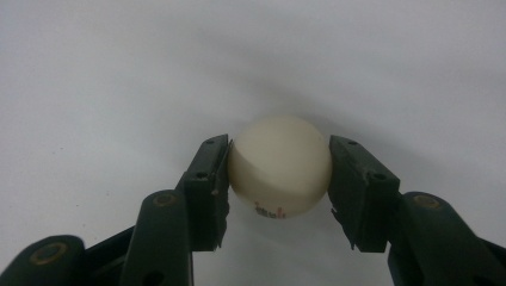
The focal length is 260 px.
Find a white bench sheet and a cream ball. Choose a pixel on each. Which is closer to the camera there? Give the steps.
White bench sheet: at (121, 72), depth ≈ 14.0 cm
Cream ball: at (281, 165), depth ≈ 8.4 cm
Comparison: 8.4 < 14.0
Closer: cream ball
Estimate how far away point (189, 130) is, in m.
0.137
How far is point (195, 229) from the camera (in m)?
0.076
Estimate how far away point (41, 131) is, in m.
0.135
